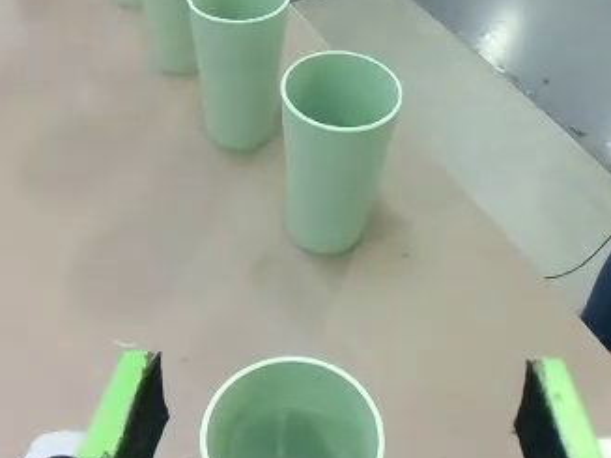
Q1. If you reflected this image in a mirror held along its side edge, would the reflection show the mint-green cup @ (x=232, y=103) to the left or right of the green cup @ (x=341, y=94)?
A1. right

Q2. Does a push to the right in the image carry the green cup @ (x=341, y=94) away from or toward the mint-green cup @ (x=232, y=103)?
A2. away from

